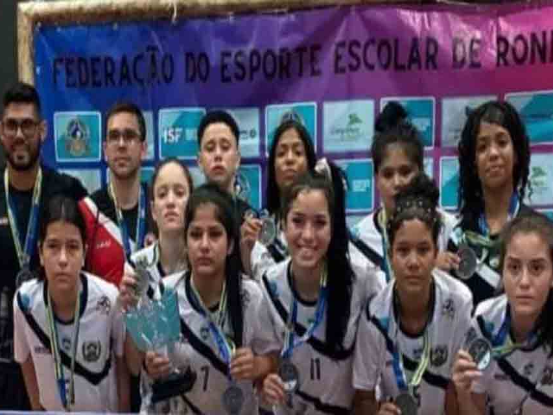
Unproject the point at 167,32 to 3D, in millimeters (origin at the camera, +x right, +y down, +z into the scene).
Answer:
(-577, -925, 6170)

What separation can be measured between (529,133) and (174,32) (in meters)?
1.94

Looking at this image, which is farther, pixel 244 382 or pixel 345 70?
pixel 345 70

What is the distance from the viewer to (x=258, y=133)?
6.04 metres

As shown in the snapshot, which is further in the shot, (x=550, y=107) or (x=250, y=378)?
(x=550, y=107)

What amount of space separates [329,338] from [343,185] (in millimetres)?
894

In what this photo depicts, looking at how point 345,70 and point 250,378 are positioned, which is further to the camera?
point 345,70

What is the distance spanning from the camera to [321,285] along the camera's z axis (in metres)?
4.24

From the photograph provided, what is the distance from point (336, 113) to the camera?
19.4ft

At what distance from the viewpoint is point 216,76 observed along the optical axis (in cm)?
610

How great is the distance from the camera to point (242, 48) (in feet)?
19.8

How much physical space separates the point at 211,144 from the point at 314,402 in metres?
1.33

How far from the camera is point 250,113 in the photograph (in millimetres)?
6043

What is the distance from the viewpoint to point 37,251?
4.98 metres

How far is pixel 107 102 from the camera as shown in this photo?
20.7ft

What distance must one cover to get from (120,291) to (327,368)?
0.84 m

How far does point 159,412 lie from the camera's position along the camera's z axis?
4268mm

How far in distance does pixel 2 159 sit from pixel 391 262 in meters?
3.41

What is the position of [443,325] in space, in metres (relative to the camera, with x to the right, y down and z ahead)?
(0.59, 0.41, 4.11)

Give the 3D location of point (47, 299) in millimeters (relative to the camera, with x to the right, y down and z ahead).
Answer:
(-862, 346, 4388)

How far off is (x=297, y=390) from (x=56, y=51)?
9.49 feet
